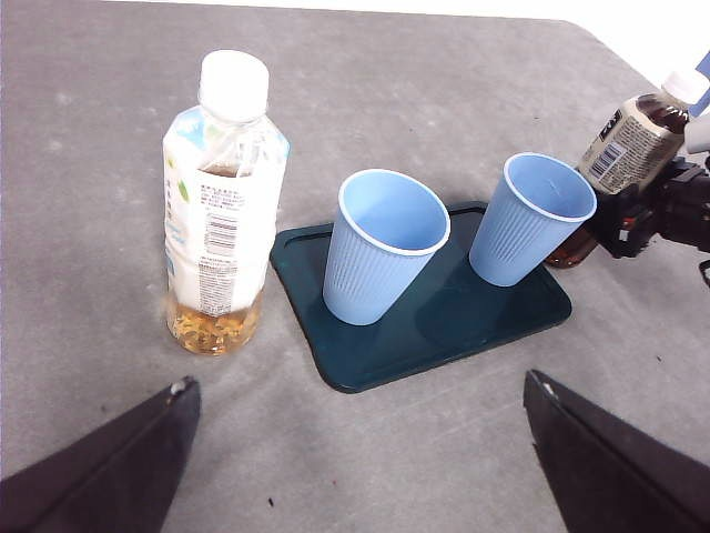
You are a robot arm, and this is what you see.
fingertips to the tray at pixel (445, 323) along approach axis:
29 centimeters.
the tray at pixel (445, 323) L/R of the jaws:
Right.
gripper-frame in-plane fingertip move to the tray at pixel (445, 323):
Right: 7 centimeters, then down: 13 centimeters.
